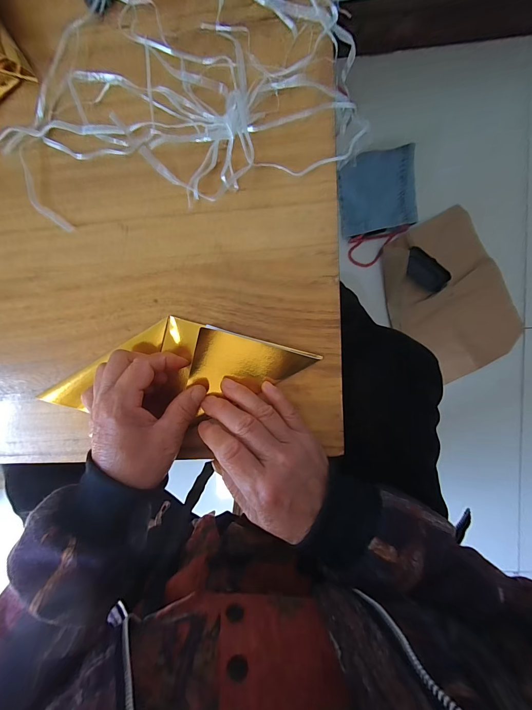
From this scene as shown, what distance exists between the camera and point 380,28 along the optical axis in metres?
0.593

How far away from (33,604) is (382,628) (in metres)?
0.216

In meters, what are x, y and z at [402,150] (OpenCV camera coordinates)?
(0.271, -0.407, 0.612)

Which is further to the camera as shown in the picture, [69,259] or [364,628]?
[69,259]

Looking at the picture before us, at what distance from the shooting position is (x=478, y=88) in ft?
2.054

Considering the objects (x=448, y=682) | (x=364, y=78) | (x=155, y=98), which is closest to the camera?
(x=448, y=682)

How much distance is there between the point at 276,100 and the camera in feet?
0.782

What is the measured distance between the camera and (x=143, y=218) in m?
0.267

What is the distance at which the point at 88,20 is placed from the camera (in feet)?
0.813

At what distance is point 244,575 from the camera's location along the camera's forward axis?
0.950ft

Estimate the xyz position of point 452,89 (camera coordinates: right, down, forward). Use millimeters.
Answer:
(391, -555, 643)

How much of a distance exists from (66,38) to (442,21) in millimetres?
714

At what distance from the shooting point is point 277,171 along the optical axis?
0.251 m

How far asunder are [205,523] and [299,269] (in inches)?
12.09

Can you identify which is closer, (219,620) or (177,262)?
(219,620)

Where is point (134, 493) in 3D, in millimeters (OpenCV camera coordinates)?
(-101, 106, 235)

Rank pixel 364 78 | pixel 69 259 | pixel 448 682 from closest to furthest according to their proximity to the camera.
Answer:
pixel 448 682
pixel 69 259
pixel 364 78

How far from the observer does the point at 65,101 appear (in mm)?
261

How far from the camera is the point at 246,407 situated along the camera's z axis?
253mm

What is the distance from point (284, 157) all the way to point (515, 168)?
0.663 meters

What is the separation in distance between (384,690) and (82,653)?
0.646 ft

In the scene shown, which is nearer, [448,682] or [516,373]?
[448,682]

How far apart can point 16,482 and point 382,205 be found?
813 millimetres
